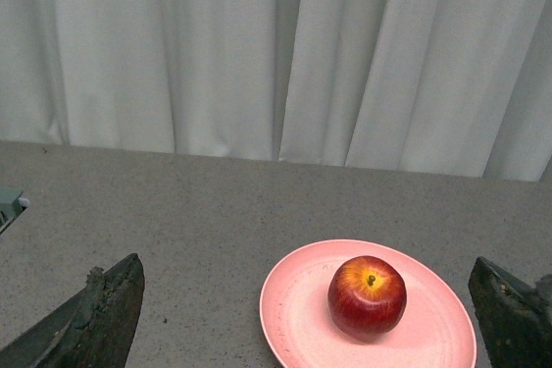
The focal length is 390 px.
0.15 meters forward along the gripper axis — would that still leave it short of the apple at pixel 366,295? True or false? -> True.
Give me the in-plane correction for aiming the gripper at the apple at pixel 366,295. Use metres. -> 0.086 meters to the right and 0.206 meters down.
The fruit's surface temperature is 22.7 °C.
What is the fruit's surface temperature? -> 22.7 °C
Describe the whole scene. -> A speckled grey surface holds a round pink plate with a red apple on it. A pale curtain hangs across the background. Dark gripper fingers reach in from the lower left and right, and part of a grey-green object shows at the left edge.
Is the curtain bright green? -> No, the curtain is a pale grey-white.
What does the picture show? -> A red apple sits on a pink plate on a grey surface, with a pale curtain behind it and dark gripper fingers at the lower edges.
